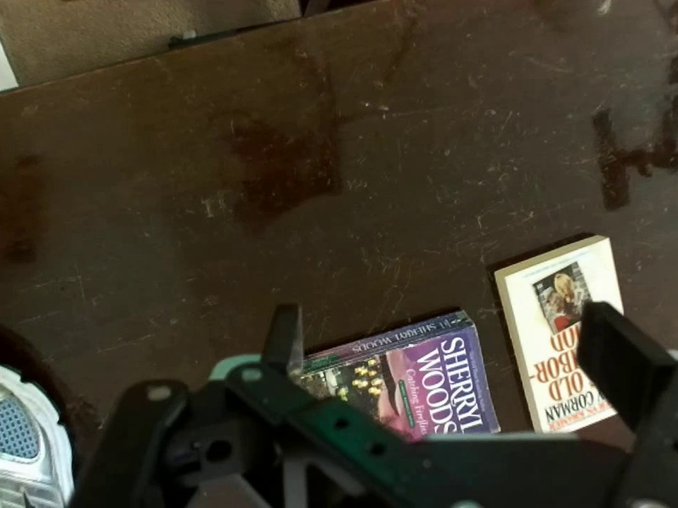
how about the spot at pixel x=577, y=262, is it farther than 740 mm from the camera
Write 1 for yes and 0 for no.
0
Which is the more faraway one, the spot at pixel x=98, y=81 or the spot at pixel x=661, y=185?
spot at pixel x=661, y=185
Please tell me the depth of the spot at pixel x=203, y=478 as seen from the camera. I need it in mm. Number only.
115
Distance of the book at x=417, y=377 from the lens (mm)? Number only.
448
